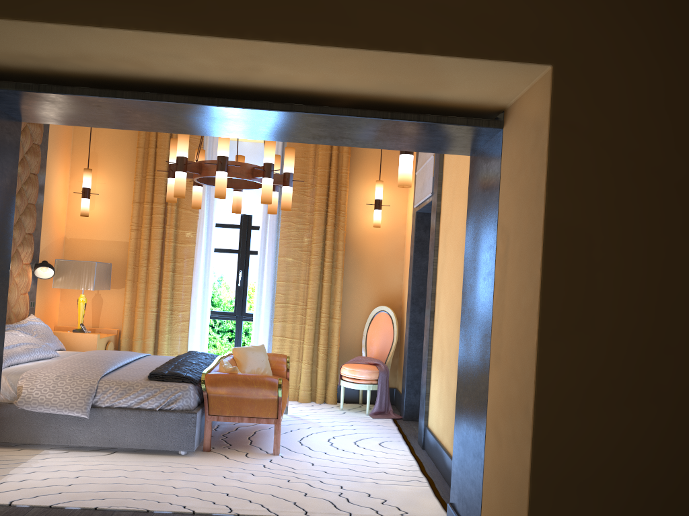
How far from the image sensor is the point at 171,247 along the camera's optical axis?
664 cm

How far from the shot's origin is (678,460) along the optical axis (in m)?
2.18

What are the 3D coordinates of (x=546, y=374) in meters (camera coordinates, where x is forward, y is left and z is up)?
(2.17, -0.73, -0.38)

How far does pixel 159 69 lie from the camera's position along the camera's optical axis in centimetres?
251

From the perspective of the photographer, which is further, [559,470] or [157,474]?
[157,474]

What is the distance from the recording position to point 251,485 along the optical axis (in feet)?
12.7

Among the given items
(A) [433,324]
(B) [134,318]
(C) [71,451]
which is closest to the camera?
(C) [71,451]

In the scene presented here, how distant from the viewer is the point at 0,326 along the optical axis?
312 centimetres

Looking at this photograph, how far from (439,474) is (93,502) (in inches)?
92.8

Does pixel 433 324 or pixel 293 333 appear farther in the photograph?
pixel 293 333

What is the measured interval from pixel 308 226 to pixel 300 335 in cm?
125

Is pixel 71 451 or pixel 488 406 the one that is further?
pixel 71 451

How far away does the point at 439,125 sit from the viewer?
2.77 metres

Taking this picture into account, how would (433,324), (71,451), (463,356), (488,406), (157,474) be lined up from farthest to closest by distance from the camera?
(433,324) → (71,451) → (157,474) → (463,356) → (488,406)

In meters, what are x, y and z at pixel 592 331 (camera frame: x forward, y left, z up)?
(2.18, -0.91, -0.22)

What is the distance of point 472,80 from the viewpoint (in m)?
2.41

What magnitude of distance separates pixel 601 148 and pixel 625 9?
53 centimetres

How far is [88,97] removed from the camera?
266cm

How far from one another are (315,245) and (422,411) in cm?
238

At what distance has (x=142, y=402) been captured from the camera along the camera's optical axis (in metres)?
4.39

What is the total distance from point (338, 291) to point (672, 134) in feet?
15.7

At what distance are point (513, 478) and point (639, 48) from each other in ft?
5.56

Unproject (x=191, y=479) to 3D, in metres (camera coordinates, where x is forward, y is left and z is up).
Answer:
(3.91, 1.00, -1.37)
